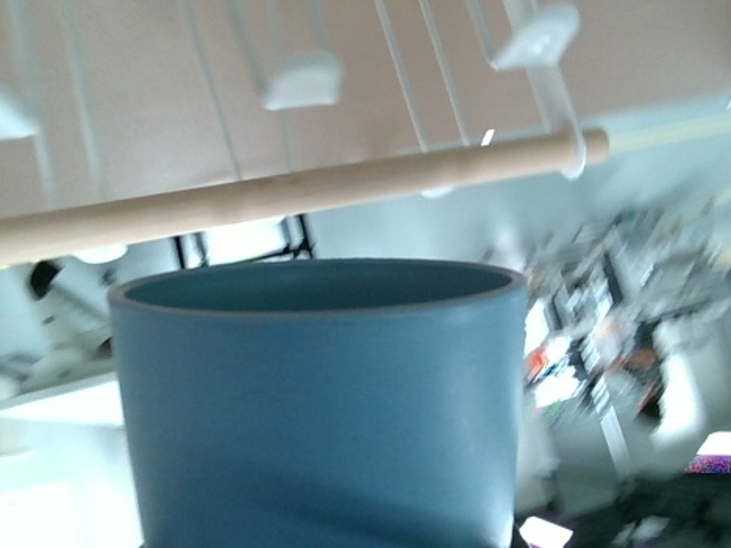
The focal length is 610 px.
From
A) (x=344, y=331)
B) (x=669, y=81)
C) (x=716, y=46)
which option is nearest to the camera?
(x=344, y=331)

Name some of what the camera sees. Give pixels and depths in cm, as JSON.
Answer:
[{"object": "hooked pegs", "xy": [303, 77], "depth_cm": 23.2}, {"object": "light-blue cup", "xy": [322, 459], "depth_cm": 8.4}]

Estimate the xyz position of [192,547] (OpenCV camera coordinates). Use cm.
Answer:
(-2.7, 4.2, 9.2)

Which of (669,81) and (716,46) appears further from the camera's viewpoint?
(669,81)

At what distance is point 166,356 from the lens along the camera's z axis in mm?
87

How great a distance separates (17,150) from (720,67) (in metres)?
0.648

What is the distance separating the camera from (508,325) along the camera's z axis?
0.095 meters

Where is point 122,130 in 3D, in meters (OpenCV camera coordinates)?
(-0.176, -0.104, 0.446)

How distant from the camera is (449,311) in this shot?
85 mm

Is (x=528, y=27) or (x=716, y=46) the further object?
(x=716, y=46)

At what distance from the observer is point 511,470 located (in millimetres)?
104

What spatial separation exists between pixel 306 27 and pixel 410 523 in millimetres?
352

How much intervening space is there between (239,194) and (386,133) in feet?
1.269

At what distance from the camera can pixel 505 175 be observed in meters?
0.221

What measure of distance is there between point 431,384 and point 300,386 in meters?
0.019

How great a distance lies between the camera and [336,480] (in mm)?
85

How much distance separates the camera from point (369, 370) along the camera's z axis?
82 millimetres

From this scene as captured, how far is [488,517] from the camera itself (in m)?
0.099
